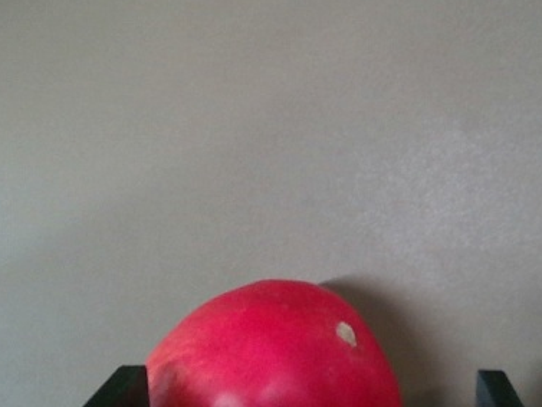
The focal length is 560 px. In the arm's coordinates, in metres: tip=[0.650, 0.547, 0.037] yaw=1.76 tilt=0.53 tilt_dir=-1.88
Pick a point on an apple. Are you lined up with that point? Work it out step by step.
Apple: at (273, 400)
Spot straight below the gripper: (319, 381)
Error right in the picture: about 0.001 m
Error up in the picture: about 0.001 m
Picture right, in the arm's axes = (cos(yaw), sin(yaw)) = (cos(1.76), sin(1.76)) = (-0.188, 0.982)
Picture up, in the arm's axes = (-sin(yaw), cos(yaw)) = (-0.982, -0.188)
Move = error right * picture right + error up * picture up = 0.001 * (-0.188, 0.982) + 0.001 * (-0.982, -0.188) = (-0.001, 0.001) m
New position = tip + move = (0.650, 0.547) + (-0.001, 0.001) = (0.649, 0.548) m
Length of the move = sqrt((-0.001)^2 + 0.001^2) = 0.001 m
Lined up (within 0.02 m)? 0.001 < 0.02, so yes
